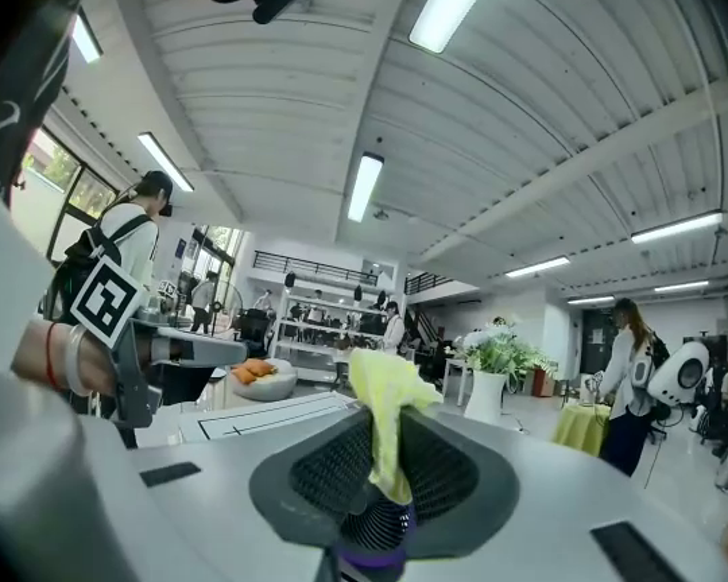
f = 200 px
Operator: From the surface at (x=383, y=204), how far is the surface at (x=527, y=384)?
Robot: About 5.11m, straight-line.
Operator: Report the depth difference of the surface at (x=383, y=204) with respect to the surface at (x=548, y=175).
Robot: The surface at (x=383, y=204) sits 1.44m further back.
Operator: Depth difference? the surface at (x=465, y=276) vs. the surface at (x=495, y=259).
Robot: The gap is 0.95m.
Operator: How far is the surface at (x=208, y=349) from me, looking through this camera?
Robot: Depth: 0.18m.
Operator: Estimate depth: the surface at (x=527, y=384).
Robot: Somewhere near 3.64m.
